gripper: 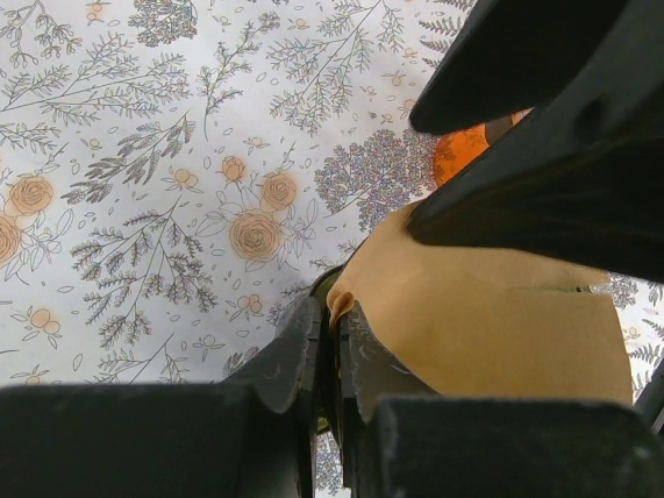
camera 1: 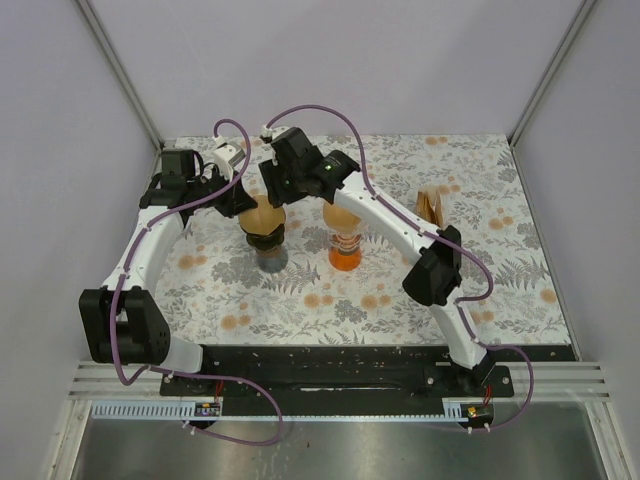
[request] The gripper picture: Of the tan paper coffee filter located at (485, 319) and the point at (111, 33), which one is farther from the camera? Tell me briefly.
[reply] The point at (111, 33).
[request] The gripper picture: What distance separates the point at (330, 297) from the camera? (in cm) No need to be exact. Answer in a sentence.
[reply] I'd estimate 13 centimeters.
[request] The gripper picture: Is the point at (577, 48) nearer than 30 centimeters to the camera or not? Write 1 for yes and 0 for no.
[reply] 1
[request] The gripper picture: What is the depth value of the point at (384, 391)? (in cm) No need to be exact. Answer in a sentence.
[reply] I'd estimate 8 centimeters.
